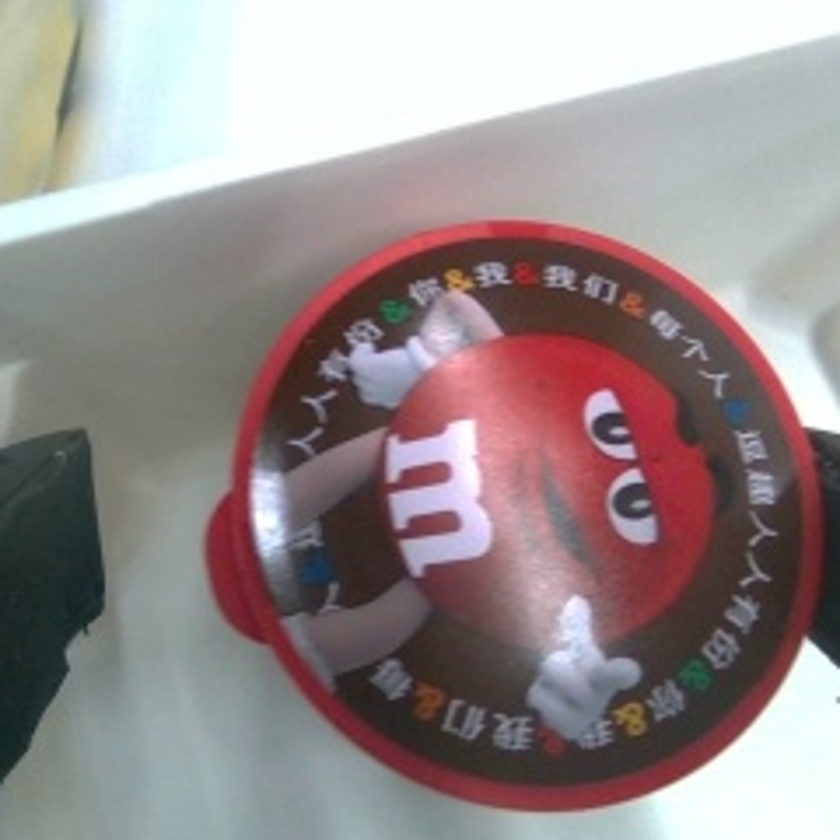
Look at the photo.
**Across, is the round candy tin bigger than 4 centimeters?**
Yes.

**I want to know how far the round candy tin is from the camera. A rough figure will do.**
About 8 centimeters.

